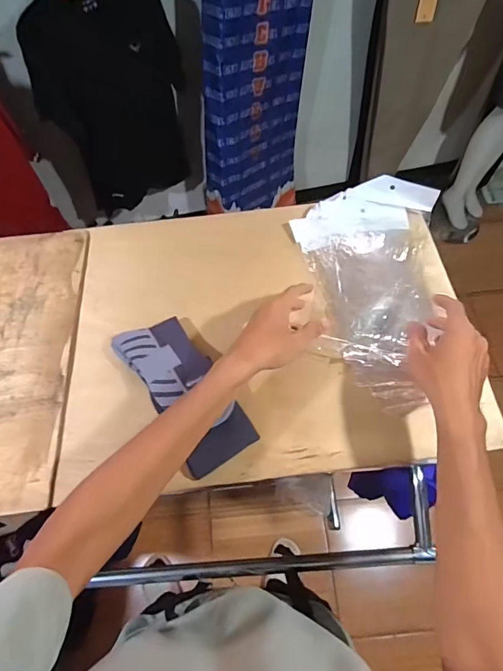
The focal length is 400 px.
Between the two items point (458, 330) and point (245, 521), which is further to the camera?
point (245, 521)

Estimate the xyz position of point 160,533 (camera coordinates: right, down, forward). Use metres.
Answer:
(-0.315, 0.686, 1.402)

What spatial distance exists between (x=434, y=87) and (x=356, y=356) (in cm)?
139.6

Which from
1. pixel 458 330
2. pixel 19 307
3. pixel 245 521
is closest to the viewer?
pixel 458 330

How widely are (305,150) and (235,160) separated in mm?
483

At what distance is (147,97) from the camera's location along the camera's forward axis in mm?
1338

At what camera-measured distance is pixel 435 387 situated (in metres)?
0.43

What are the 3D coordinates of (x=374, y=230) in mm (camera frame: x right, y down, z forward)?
(200, -170, 648)

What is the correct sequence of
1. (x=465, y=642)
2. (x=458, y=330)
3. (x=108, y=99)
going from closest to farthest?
(x=465, y=642) → (x=458, y=330) → (x=108, y=99)

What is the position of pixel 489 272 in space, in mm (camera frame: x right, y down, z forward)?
(1134, -298, 1898)

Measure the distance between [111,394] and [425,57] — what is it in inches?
59.56

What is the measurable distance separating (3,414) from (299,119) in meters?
1.53

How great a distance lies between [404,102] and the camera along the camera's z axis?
146.4 cm

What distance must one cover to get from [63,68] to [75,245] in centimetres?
79.0

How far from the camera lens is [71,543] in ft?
1.17

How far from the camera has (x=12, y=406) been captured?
53.2 centimetres

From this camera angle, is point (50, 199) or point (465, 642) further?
point (50, 199)

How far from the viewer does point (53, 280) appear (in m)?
0.61

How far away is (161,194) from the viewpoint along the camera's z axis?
1739mm

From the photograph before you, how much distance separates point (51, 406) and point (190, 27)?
1.40 m

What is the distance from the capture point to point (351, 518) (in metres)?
1.35

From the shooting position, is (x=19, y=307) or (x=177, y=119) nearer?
(x=19, y=307)

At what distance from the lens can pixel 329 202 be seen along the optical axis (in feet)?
2.15
